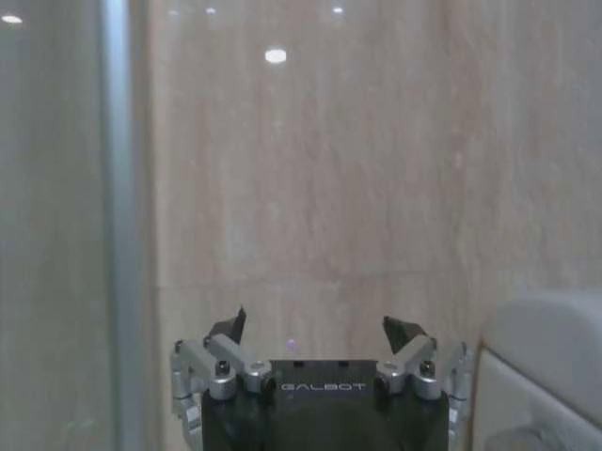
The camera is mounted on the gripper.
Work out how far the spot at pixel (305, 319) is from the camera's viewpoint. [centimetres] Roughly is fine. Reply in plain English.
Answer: The range from the camera to the spot at pixel (305, 319) is 29 cm.
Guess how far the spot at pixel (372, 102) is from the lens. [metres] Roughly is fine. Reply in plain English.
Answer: Relative to the camera, the spot at pixel (372, 102) sits at a depth of 0.32 m.
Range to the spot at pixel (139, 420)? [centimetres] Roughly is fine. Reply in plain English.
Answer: Looking through the camera, the spot at pixel (139, 420) is about 28 cm away.
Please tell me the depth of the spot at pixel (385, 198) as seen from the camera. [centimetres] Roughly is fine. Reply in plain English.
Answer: The distance from the camera to the spot at pixel (385, 198) is 31 cm.
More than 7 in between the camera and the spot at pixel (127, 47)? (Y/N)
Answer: Y
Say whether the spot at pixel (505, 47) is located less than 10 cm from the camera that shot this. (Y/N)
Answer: N
